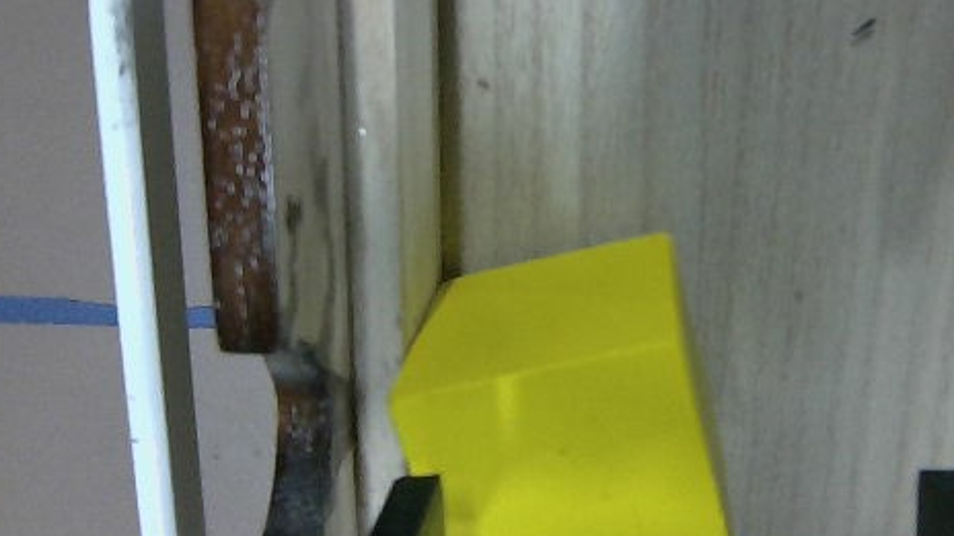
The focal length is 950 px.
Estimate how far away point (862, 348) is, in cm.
20.7
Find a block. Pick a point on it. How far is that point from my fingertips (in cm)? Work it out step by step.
Where the fingertips would meet: at (675, 509), depth ≈ 16.0 cm
Block: at (547, 399), depth ≈ 15.8 cm
Ahead = object depth - fingertip depth = 15.8 - 16.0 = -0.2 cm
Right of the fingertips ≈ -2.1 cm
Down from the fingertips ≈ -1.9 cm
Distance = √(ahead² + right² + down²) = √((-0.2)² + (-2.1)² + (-1.9)²) = 2.8 cm
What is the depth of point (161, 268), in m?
0.173
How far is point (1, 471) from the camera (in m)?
0.346
